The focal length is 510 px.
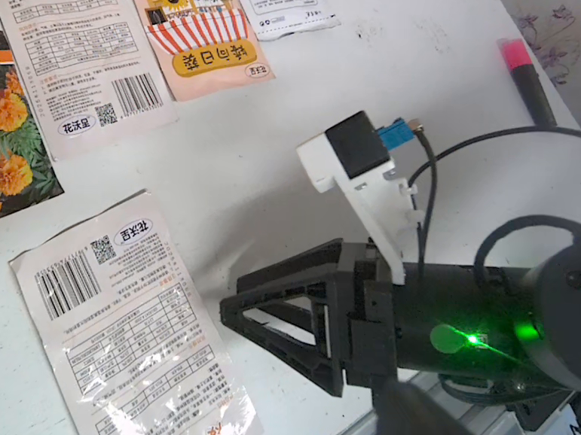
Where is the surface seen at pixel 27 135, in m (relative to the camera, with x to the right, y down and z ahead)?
(-0.184, -0.051, 0.324)

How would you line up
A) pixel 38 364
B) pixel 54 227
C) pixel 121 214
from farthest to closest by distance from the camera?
pixel 121 214 → pixel 54 227 → pixel 38 364

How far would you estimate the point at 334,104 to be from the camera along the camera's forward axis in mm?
513

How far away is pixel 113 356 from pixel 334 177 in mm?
177

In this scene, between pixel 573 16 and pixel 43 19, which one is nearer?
pixel 43 19

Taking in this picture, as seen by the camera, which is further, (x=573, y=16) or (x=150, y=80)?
(x=573, y=16)

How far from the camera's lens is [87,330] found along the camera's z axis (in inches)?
12.82

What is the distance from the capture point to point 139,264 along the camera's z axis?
0.357 metres

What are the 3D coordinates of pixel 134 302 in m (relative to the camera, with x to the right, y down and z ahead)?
(-0.108, 0.056, 0.350)

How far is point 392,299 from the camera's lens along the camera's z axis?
0.318 meters

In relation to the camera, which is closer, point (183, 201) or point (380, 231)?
point (380, 231)

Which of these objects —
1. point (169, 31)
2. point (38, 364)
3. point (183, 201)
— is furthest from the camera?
point (169, 31)

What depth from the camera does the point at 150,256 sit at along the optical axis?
36.3 cm

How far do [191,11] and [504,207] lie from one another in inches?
14.96

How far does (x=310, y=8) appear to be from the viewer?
1.723ft

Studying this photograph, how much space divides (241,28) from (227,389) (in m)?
0.290

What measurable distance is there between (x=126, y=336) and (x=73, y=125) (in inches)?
5.72

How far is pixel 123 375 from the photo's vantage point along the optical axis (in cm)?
33.5

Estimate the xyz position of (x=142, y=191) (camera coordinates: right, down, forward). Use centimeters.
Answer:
(-11.0, -1.7, 37.0)

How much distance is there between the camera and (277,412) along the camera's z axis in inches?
15.75

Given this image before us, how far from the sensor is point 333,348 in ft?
1.059

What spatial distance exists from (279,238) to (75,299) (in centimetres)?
17.4

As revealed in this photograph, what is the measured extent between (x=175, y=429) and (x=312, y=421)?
10.8cm
